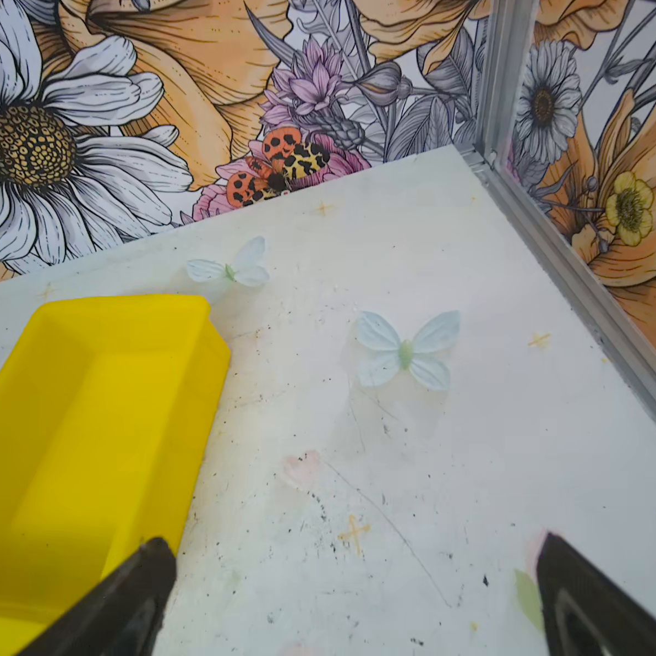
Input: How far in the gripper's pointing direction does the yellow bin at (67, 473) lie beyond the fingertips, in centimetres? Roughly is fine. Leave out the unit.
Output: 19
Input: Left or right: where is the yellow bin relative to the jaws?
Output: left
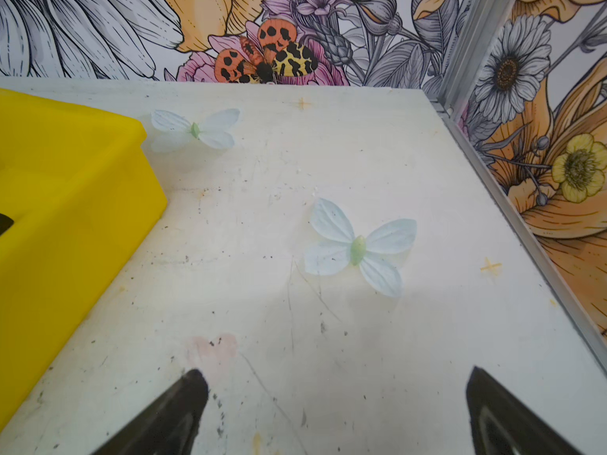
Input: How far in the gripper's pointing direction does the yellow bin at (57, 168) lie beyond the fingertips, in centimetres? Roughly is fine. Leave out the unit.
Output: 17
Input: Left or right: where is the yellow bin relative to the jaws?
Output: left
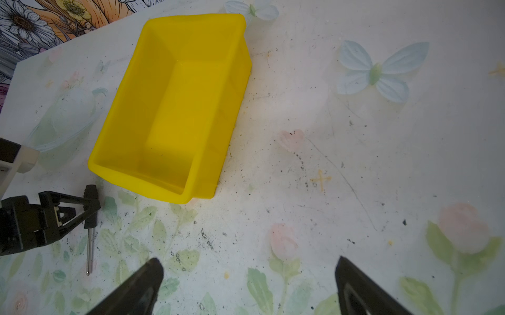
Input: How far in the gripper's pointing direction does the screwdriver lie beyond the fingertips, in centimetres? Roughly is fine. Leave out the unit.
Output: 21
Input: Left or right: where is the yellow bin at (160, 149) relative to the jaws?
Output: left
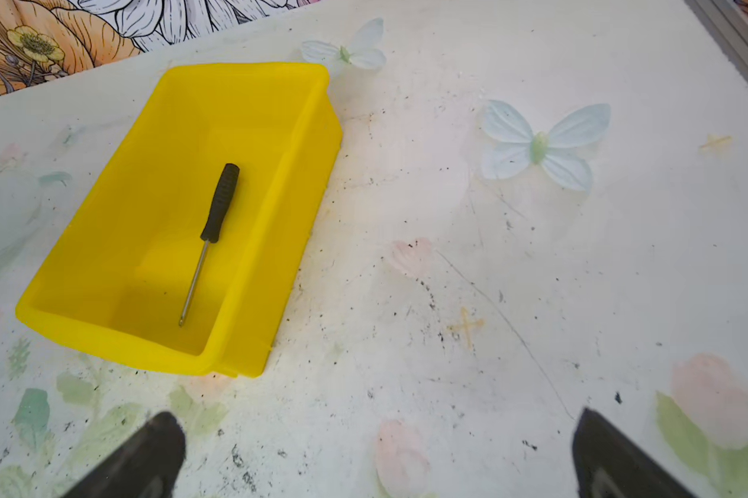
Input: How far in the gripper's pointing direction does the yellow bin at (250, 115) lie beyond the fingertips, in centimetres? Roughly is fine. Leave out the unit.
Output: 34
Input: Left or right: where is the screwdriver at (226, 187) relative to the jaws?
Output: left
